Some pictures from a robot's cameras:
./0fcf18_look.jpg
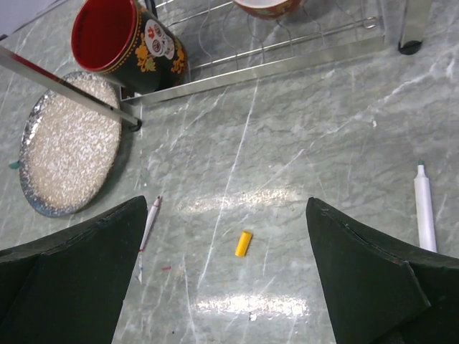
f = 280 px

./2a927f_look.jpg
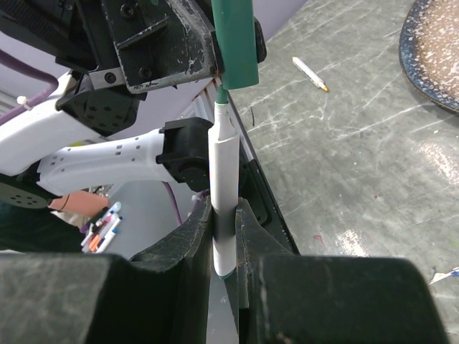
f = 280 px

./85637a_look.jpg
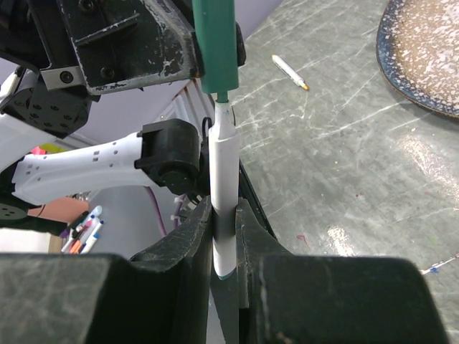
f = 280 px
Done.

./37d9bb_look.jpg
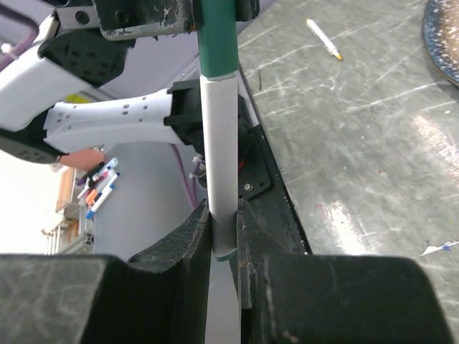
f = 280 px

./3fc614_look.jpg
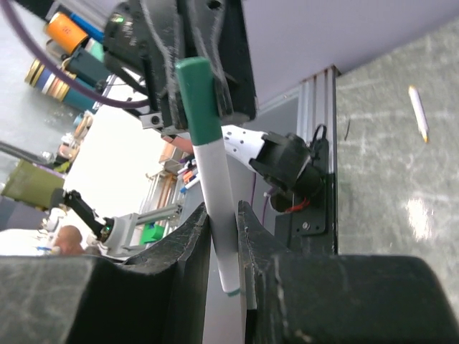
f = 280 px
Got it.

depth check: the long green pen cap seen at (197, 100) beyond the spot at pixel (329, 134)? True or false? false
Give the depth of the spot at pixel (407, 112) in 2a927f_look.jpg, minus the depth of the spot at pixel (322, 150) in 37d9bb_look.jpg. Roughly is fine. -0.05 m
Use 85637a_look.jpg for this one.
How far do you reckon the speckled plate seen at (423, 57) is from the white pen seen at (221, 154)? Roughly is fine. approximately 0.32 m
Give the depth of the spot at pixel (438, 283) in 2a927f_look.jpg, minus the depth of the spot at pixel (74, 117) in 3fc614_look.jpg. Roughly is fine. -2.19 m
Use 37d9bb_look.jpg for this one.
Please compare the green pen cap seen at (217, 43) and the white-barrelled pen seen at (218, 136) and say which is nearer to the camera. the green pen cap
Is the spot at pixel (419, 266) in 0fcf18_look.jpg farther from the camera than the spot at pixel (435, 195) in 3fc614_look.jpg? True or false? false
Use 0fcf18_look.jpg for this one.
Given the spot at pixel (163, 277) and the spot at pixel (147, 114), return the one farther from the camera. the spot at pixel (147, 114)
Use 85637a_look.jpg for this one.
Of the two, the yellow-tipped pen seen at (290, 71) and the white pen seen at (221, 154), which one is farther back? the yellow-tipped pen
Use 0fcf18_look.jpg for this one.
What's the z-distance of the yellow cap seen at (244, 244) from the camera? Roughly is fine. approximately 0.35 m
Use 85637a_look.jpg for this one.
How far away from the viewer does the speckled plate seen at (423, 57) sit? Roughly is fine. approximately 0.32 m
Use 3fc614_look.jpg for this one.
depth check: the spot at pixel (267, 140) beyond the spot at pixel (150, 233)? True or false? false
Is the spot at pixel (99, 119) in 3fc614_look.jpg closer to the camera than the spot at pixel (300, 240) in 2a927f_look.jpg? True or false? false
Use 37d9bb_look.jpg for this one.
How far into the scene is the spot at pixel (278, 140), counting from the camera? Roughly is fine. approximately 0.44 m
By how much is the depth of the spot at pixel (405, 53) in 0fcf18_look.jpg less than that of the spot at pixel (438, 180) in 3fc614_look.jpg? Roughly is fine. 0.08 m
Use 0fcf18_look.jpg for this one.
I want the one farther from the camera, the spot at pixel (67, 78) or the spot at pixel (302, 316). the spot at pixel (67, 78)
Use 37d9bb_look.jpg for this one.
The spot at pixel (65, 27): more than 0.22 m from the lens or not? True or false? false
